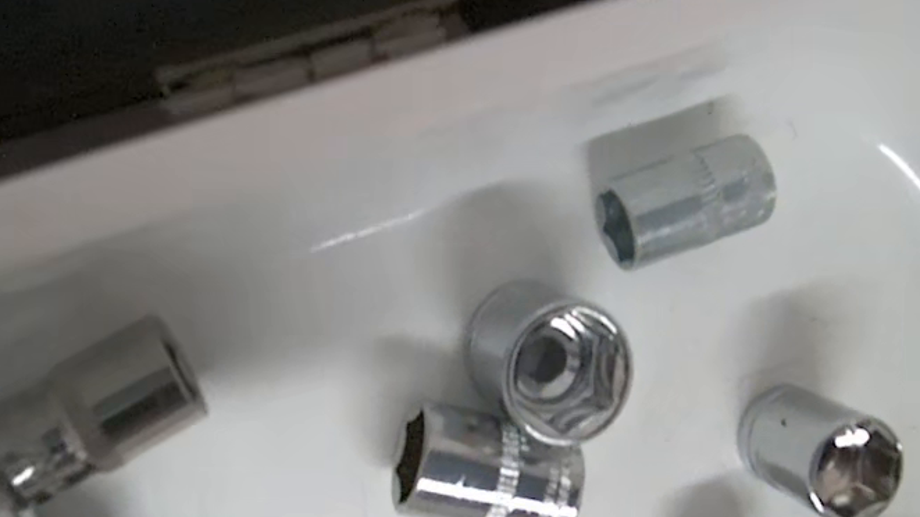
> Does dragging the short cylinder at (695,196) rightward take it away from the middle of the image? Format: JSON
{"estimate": "yes"}
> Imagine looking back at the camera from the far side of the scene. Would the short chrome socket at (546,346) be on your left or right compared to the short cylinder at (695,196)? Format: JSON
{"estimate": "right"}
